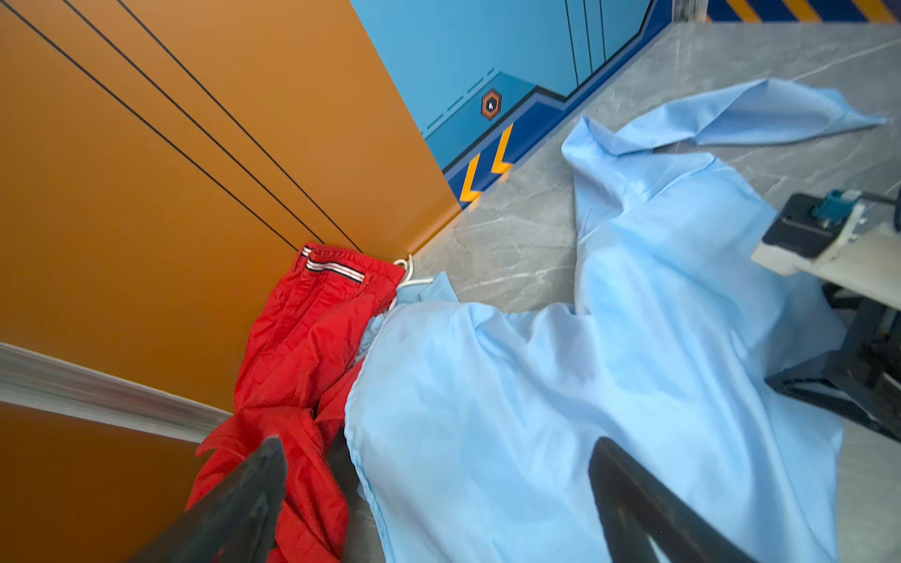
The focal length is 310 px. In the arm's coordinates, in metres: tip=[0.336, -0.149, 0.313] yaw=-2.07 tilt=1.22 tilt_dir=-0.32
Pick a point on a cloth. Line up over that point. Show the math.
Cloth: pixel (486, 399)
Spot straight below the gripper: (576, 527)
Error right in the image ≈ -0.057 m
Error up in the image ≈ 0.103 m
Image right, in the arm's axes = (cos(yaw), sin(yaw)) = (cos(-2.07), sin(-2.07)) = (-0.479, -0.878)
Image up, in the arm's axes = (-sin(yaw), cos(yaw)) = (0.878, -0.479)
Move = error right × image right + error up × image up = -0.057 × (-0.479, -0.878) + 0.103 × (0.878, -0.479) = (0.118, 0.001) m
Goal = tip + move = (0.336, -0.149) + (0.118, 0.001) = (0.454, -0.148) m
Distance to move = √(0.118² + 0.001²) = 0.118 m
Lined up to begin with (within 0.02 m)? 0.118 ≥ 0.02, so no
